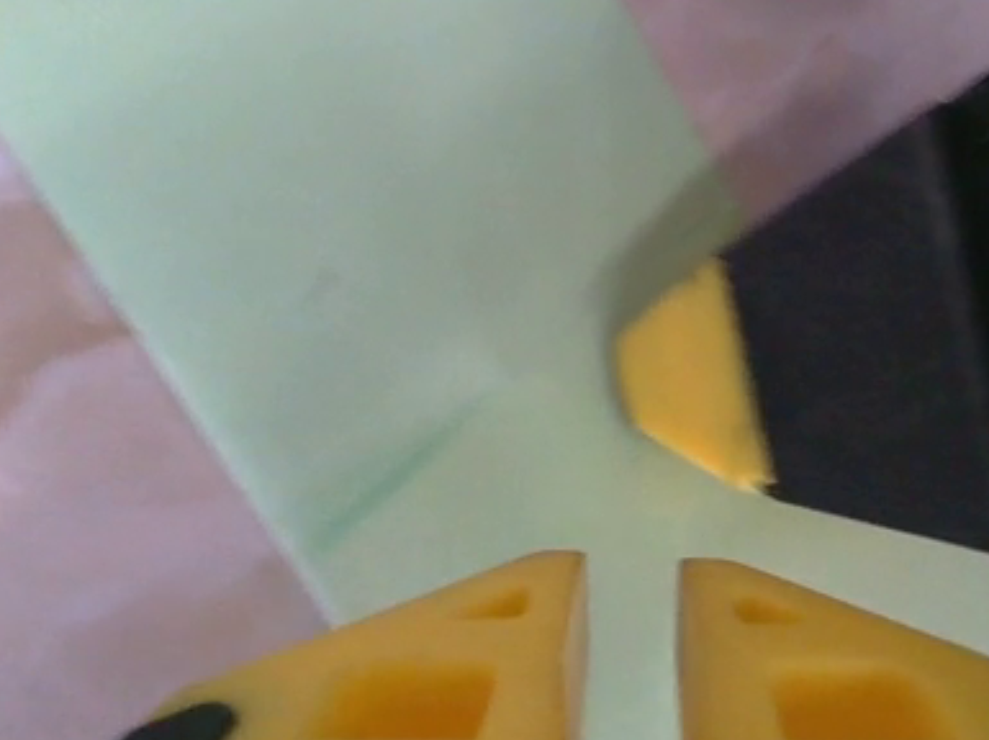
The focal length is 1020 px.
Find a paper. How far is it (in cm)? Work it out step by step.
Location: (301, 50)
Edge pixels: (224, 457), (700, 144)
Span in the image = sqrt((700 - 224)**2 + (457 - 144)**2) = 570 px
Physical span ~ 9.7 cm
Distance from the camera = focal length * physical span / span in the image = 1020 * 9.7 / 570 = 17.4 cm
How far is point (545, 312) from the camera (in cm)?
17.2
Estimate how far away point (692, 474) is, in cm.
18.1
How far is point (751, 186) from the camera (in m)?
0.193
